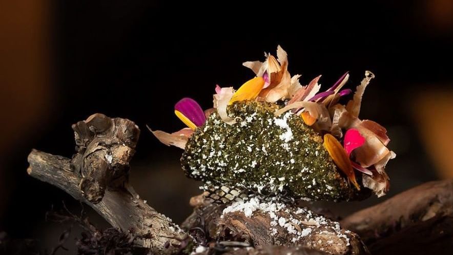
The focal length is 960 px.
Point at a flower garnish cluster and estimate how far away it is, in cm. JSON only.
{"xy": [312, 111], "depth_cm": 28.8}
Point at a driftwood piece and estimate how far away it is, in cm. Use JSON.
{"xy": [276, 227], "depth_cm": 29.1}
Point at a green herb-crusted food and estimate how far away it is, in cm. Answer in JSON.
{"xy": [283, 138], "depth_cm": 29.1}
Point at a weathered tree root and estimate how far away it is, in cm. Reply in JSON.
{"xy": [106, 180], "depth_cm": 29.4}
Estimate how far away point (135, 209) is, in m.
0.305
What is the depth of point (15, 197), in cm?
39.1
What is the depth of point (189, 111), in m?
0.309
